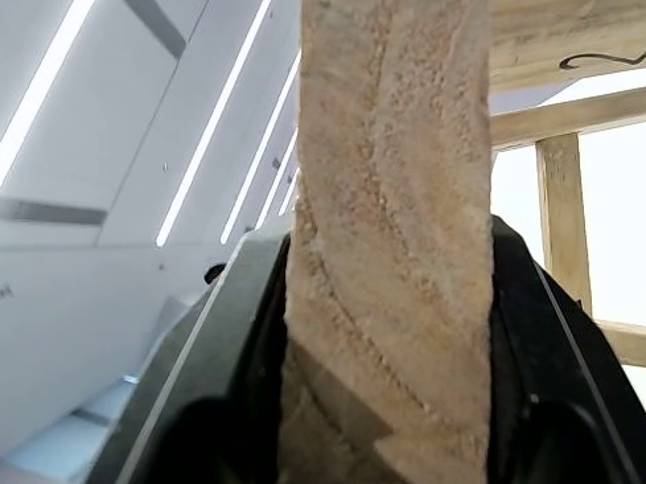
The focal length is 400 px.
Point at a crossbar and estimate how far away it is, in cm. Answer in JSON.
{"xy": [599, 115], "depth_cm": 17.9}
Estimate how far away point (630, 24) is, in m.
0.121
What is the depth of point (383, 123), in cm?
6.4
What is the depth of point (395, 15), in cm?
6.6
